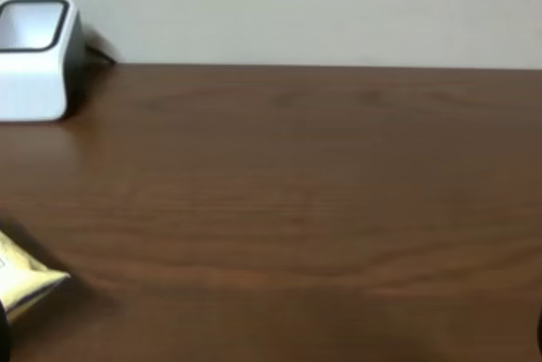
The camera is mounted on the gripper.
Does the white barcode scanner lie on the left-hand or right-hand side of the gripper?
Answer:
left
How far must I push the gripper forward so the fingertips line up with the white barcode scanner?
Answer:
around 38.1 cm
